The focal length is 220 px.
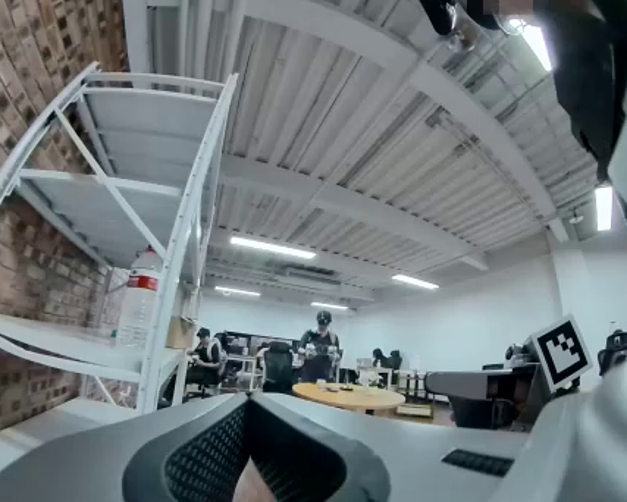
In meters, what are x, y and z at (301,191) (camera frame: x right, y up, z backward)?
(-0.116, 0.659, -2.464)

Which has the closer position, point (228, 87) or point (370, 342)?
point (228, 87)

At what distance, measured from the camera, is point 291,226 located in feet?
11.99

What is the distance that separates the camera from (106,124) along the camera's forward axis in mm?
603

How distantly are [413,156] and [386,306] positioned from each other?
4451mm

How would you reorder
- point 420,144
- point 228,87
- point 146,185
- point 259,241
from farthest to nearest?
point 259,241
point 420,144
point 228,87
point 146,185

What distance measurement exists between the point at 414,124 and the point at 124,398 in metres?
3.81

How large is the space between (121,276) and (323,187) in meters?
2.17

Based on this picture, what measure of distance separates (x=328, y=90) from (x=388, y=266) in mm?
4089

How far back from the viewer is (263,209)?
3199 mm

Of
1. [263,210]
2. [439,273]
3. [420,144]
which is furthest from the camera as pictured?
[439,273]

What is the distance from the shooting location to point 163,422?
0.06 metres

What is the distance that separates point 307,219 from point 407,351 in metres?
3.98

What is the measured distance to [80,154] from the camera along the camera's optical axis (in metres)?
0.59

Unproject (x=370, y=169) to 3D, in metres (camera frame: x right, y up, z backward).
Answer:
(0.661, 0.910, -2.522)

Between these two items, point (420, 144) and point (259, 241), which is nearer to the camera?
point (420, 144)

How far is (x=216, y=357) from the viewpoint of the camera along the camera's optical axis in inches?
112.18

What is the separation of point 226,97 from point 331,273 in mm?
4909

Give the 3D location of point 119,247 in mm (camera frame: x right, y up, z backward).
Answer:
(-860, 38, -755)

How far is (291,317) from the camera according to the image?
540.4cm

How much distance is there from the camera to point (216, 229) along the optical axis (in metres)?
3.59

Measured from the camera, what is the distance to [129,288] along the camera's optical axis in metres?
0.47

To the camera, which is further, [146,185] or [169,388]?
[169,388]
